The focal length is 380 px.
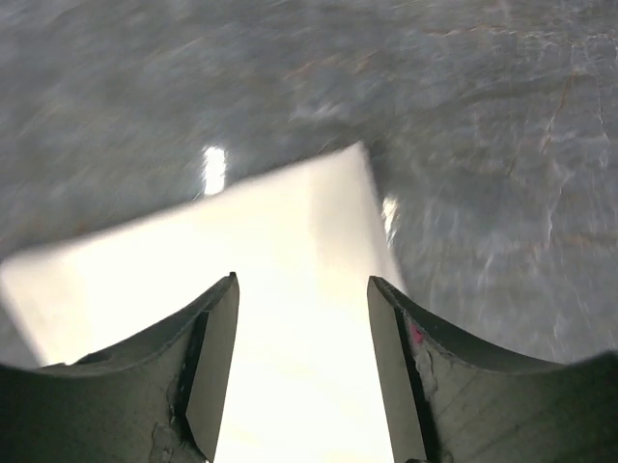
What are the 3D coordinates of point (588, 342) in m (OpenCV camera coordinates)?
(0.174, 0.068, 0.230)

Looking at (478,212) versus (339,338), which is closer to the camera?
(478,212)

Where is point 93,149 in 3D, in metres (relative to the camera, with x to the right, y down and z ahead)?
(-0.129, -0.050, 0.226)

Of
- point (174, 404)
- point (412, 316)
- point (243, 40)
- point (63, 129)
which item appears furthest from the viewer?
point (63, 129)

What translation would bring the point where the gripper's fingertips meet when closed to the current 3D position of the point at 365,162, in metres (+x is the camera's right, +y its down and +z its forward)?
(0.035, -0.060, 0.065)

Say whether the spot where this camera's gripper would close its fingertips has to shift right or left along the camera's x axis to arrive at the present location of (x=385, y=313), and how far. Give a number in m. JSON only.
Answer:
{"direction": "right", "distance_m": 0.026}

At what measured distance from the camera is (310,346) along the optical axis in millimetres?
244

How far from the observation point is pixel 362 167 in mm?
214

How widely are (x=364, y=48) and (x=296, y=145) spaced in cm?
6.2

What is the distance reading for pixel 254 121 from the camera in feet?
0.701

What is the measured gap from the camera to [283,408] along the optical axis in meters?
0.261

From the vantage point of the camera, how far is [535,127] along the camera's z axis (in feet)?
0.663

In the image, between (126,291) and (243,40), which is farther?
(126,291)

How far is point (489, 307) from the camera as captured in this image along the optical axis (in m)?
0.230

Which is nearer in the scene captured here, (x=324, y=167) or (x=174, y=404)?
(x=174, y=404)

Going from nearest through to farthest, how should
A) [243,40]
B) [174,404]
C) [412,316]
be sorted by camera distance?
[174,404]
[412,316]
[243,40]

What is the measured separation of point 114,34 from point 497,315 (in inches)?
10.95

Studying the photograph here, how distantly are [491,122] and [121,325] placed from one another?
26.0 cm

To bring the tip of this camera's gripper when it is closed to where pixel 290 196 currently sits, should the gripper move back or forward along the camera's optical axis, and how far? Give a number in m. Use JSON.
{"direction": "forward", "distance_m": 0.069}

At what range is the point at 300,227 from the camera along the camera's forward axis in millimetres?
221

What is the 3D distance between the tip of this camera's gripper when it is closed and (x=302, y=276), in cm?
8.1

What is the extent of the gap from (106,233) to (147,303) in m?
0.051

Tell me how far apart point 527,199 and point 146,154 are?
0.223m

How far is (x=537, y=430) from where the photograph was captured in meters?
0.046

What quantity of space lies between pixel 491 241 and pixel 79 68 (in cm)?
25.9

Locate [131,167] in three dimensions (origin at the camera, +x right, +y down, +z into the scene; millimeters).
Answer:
(-106, -39, 227)

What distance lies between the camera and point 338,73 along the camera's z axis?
8.02 inches
